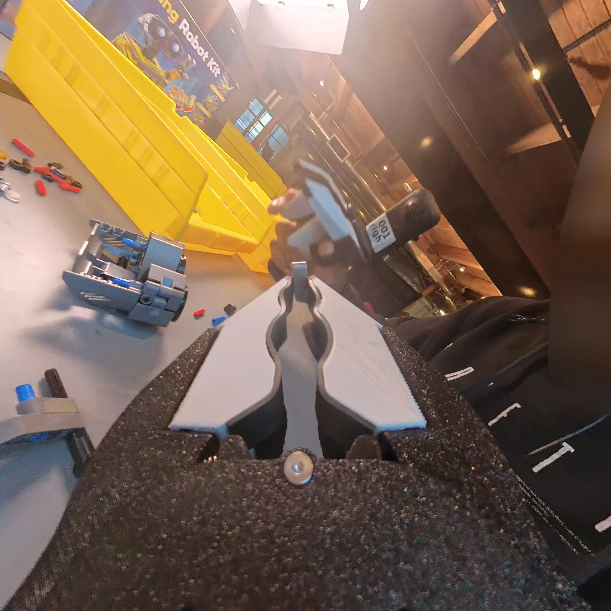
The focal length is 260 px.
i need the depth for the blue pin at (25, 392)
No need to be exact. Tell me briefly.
11 cm or so.
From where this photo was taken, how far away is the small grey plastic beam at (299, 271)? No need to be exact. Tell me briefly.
I'd estimate 14 cm.
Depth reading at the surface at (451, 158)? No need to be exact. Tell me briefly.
358 cm.
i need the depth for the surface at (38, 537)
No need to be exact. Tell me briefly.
It's 9 cm away.
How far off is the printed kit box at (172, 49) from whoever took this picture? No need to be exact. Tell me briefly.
Roughly 47 cm from the viewpoint.
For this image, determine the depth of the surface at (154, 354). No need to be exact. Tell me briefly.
Somewhere near 18 cm.
